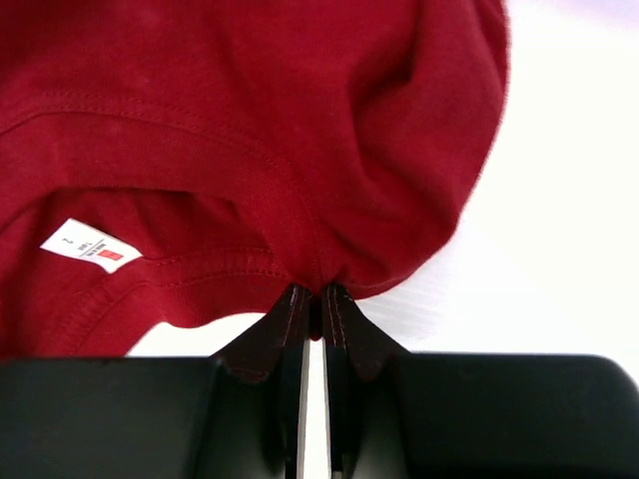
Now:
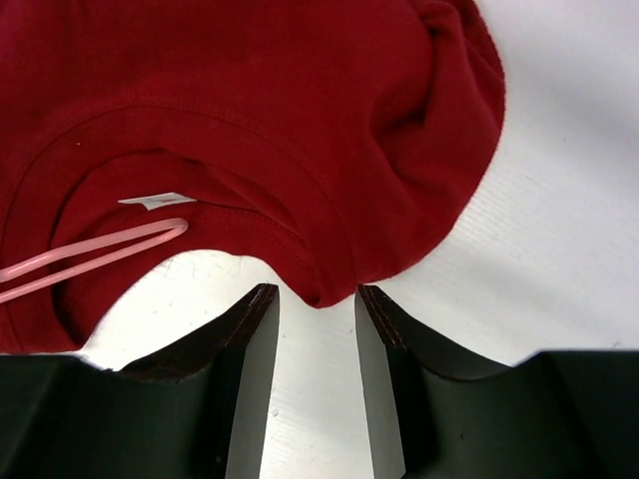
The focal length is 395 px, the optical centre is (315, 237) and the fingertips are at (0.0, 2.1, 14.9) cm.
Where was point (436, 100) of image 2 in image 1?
[426, 46]
